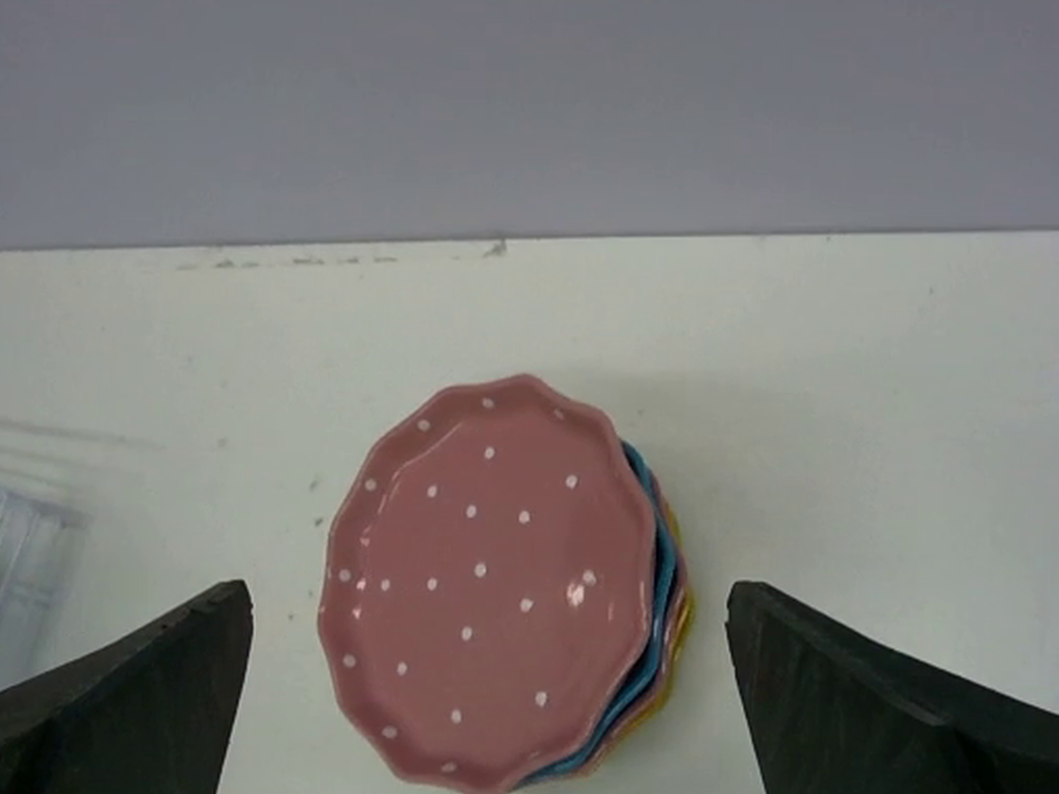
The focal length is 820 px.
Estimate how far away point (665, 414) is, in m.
0.472
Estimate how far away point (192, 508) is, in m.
0.580
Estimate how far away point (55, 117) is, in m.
0.518
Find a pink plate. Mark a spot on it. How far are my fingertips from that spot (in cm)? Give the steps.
Where the fingertips would meet: pixel (485, 604), depth ≈ 14.9 cm
Pink plate: pixel (489, 599), depth ≈ 39.2 cm
Forward = object depth - fingertip depth = 39.2 - 14.9 = 24.3 cm
Right of the fingertips ≈ -0.1 cm
Down from the fingertips ≈ 3.6 cm
Distance = √(forward² + right² + down²) = √(24.3² + (-0.1)² + 3.6²) = 24.6 cm
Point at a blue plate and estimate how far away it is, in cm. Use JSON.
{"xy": [644, 668], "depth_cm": 35.3}
